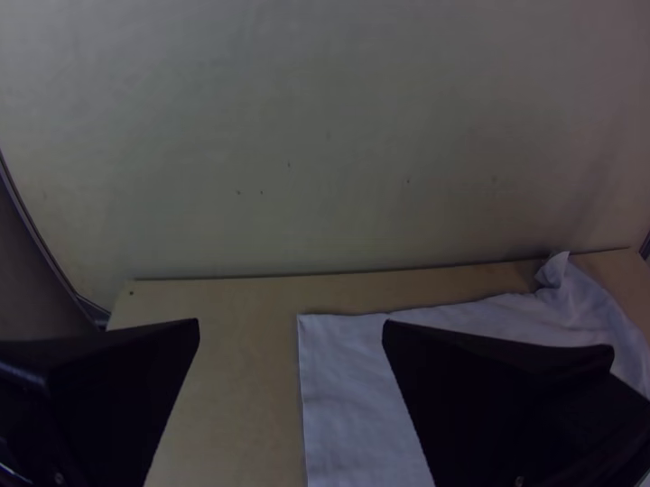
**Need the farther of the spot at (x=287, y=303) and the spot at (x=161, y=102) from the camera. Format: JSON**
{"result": "spot at (x=287, y=303)"}

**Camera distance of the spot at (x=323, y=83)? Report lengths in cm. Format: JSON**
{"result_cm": 31.4}

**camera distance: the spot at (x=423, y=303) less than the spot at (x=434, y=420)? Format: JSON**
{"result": false}

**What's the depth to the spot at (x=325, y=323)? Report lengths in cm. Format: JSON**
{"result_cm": 40.7}

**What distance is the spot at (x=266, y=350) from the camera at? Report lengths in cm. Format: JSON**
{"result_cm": 37.3}

